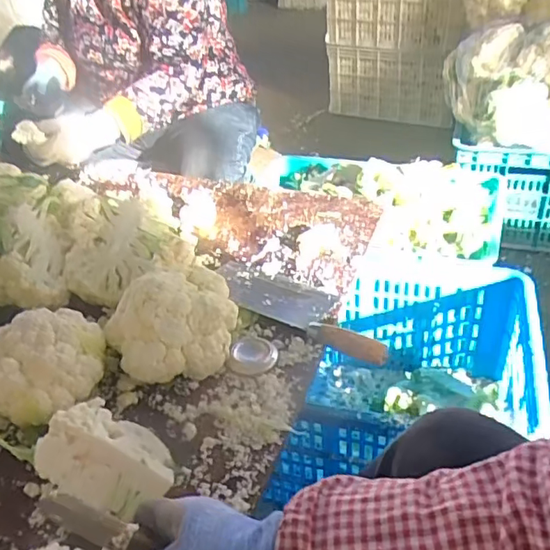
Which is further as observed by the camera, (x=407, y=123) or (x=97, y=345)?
(x=407, y=123)

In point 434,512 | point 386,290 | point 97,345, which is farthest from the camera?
point 386,290

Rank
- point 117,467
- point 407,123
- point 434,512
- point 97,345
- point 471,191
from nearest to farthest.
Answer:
point 434,512 → point 117,467 → point 97,345 → point 471,191 → point 407,123

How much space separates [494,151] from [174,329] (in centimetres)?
92.4

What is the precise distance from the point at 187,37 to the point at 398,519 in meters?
0.966

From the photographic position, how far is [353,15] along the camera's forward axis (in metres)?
1.678

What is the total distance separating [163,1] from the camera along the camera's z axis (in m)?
1.034

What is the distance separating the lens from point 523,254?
134.7 cm

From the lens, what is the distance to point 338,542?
333 mm

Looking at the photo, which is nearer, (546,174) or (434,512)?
(434,512)

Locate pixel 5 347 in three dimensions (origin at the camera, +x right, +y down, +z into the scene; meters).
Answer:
(-0.270, 0.073, 0.557)

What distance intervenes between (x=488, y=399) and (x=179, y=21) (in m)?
0.876

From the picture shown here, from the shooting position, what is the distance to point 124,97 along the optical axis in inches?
40.16

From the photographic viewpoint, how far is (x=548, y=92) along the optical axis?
1141 millimetres

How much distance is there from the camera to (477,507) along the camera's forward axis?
325 millimetres

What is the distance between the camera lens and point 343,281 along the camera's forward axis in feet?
2.579

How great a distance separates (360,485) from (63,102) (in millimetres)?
1026

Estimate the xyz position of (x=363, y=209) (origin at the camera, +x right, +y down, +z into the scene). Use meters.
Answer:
(0.150, -0.112, 0.946)

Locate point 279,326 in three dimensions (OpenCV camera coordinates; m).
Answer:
(0.006, 0.065, 0.704)

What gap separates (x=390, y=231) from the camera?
101.0cm

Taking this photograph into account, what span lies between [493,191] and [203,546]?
0.972 m

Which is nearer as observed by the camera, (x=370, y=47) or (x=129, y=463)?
(x=129, y=463)

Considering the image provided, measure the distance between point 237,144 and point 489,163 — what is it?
556 mm
